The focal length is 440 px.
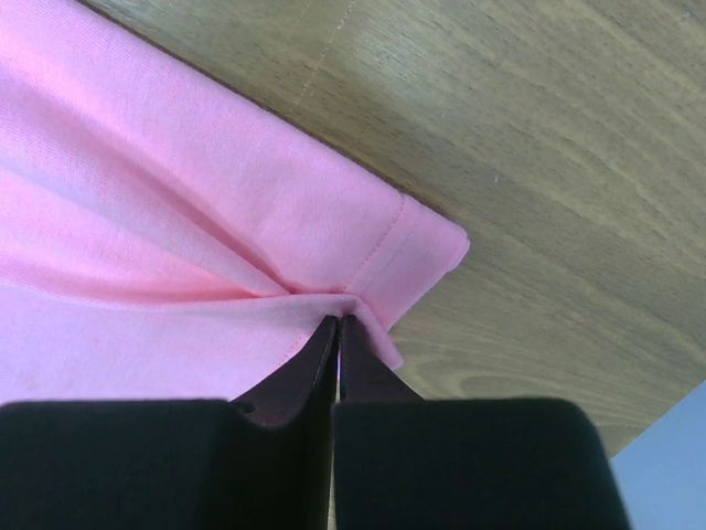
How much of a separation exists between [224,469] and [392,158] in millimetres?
108

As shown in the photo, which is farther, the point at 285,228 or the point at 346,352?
the point at 285,228

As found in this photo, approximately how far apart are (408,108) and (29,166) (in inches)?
3.98

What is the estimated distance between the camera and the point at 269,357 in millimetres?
156

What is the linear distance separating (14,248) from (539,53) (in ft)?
0.517

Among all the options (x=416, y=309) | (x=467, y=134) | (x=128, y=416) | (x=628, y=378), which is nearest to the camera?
(x=128, y=416)

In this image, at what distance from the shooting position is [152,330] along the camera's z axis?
14.4 centimetres

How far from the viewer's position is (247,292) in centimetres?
13.8

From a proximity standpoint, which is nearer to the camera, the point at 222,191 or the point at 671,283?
the point at 222,191

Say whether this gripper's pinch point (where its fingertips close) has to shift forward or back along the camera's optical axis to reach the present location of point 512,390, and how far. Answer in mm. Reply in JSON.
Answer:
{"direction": "forward", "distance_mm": 35}

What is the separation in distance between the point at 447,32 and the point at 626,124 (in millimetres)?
64

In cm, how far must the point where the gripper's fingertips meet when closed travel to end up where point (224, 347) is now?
4.1

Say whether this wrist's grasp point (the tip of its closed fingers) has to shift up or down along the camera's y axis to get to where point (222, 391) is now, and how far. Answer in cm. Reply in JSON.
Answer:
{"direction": "down", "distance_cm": 2.7}

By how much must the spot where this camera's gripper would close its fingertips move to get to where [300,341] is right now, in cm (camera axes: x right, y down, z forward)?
(-1.4, 0.7, 0.4)

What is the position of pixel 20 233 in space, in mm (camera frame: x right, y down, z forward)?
(-93, -10, 120)

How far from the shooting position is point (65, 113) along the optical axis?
0.108 meters

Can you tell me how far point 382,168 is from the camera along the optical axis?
0.131 meters

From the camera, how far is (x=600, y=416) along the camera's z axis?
200 millimetres

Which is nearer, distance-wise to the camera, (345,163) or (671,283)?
(345,163)

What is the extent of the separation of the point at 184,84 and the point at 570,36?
0.343 feet

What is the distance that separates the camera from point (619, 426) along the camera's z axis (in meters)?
0.206

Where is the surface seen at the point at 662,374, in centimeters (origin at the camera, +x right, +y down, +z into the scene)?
(13.7, 4.7, 19.2)

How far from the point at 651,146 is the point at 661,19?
36mm

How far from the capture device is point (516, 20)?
0.378 ft

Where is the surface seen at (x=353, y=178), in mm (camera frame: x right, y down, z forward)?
(-1, -26, 127)

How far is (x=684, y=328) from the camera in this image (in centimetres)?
17.9

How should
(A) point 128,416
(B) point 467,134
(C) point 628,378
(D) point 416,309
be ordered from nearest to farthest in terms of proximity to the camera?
(A) point 128,416 → (B) point 467,134 → (D) point 416,309 → (C) point 628,378
